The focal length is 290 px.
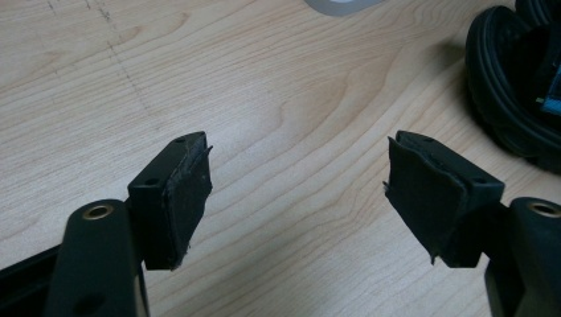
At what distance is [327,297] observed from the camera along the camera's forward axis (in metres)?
0.131

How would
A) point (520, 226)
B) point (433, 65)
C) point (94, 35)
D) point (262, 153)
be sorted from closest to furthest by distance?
1. point (520, 226)
2. point (262, 153)
3. point (94, 35)
4. point (433, 65)

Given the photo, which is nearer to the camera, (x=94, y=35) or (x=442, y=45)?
(x=94, y=35)

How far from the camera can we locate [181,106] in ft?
0.542

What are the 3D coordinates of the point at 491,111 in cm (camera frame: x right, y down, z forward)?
(13.0, -2.9, 17.6)

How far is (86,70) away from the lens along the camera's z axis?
167 millimetres

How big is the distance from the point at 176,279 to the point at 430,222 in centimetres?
10.5

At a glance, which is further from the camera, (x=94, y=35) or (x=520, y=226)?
(x=94, y=35)

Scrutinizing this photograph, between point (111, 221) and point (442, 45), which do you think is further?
point (442, 45)

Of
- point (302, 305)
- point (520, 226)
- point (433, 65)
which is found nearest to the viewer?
point (520, 226)

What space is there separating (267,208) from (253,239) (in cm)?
1.7

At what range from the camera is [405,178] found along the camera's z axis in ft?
0.307

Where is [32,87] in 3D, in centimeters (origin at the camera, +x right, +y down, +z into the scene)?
(-13.7, -3.9, 15.7)

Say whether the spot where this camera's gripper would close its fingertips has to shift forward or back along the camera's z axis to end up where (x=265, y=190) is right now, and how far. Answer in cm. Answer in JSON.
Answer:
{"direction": "forward", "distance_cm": 4.2}

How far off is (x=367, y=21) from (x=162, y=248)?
22.1 centimetres

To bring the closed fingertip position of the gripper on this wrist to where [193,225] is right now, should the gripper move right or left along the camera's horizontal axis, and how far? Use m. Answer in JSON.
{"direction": "left", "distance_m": 0.032}

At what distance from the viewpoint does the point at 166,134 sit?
6.14 inches

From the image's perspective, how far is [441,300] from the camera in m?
0.138

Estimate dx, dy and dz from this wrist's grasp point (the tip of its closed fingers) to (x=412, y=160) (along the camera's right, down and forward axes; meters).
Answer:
(0.037, 0.005, -0.018)

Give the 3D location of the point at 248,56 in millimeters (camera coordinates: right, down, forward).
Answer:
(-21, -68, 189)

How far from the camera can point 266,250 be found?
13.7 cm

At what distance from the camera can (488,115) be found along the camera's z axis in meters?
0.178

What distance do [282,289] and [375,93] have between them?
0.135 m

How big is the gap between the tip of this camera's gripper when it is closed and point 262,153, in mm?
53

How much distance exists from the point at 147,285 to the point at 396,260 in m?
0.117

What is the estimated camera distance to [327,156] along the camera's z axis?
0.164m

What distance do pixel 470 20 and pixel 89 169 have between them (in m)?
0.303
